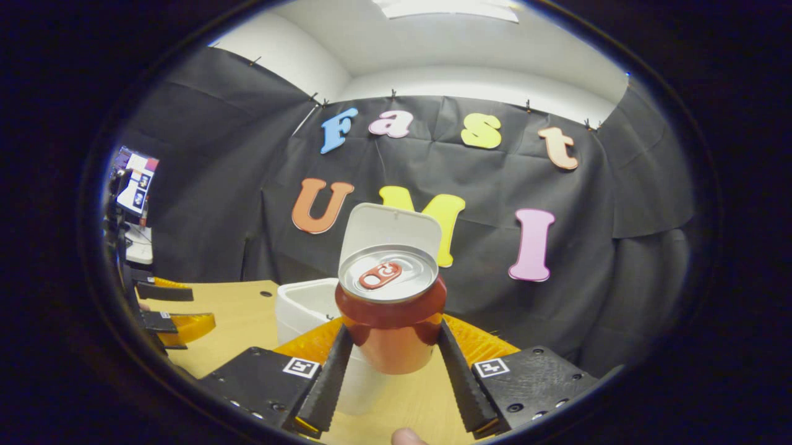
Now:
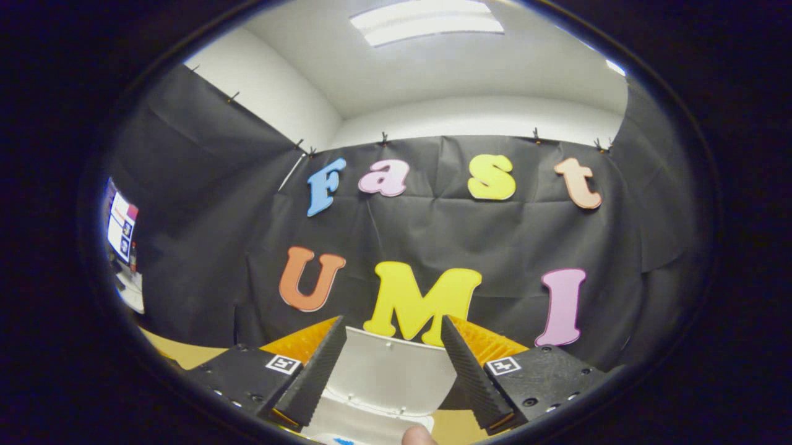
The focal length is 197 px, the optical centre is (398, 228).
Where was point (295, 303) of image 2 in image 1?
[306, 227]
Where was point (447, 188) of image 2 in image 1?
[443, 135]
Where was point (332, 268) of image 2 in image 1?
[342, 193]
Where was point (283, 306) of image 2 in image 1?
[294, 231]
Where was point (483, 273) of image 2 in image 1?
[467, 200]
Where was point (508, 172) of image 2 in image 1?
[497, 128]
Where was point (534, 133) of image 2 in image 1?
[527, 104]
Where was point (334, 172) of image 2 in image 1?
[346, 118]
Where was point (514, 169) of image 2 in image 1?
[502, 127]
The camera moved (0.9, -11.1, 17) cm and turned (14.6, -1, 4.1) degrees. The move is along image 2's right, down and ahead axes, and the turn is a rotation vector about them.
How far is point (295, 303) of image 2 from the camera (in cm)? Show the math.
Match in image 1: (306, 227)
Lens distortion: too large to triangulate
Depth ≈ 68.4 cm
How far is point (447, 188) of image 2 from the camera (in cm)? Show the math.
Match in image 1: (443, 135)
Lens distortion: too large to triangulate
Depth ≈ 75.4 cm
